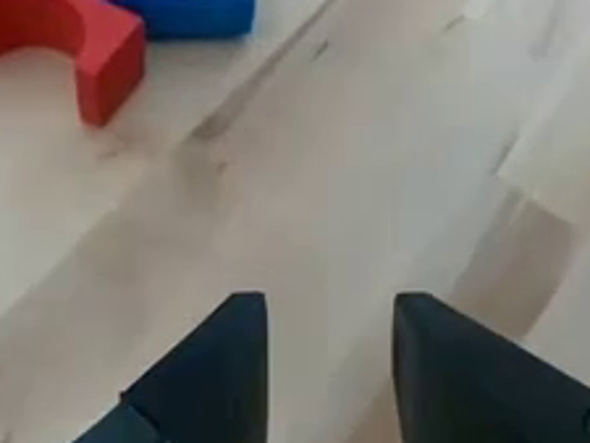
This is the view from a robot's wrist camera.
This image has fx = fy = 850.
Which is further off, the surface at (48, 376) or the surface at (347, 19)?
the surface at (347, 19)
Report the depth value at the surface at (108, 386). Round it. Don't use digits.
twenty-five centimetres
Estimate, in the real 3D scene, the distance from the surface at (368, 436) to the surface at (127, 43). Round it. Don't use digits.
fifteen centimetres
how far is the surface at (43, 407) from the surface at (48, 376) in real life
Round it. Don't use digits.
one centimetre
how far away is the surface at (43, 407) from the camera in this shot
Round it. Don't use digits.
twenty-four centimetres
